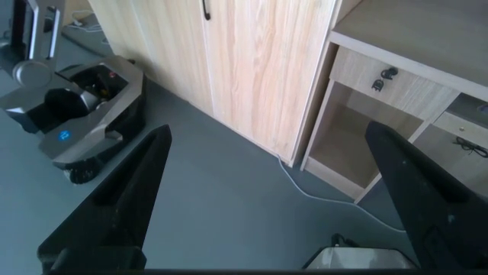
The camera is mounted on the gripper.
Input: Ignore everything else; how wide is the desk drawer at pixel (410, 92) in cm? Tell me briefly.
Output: Best guess: 10.3 centimeters.
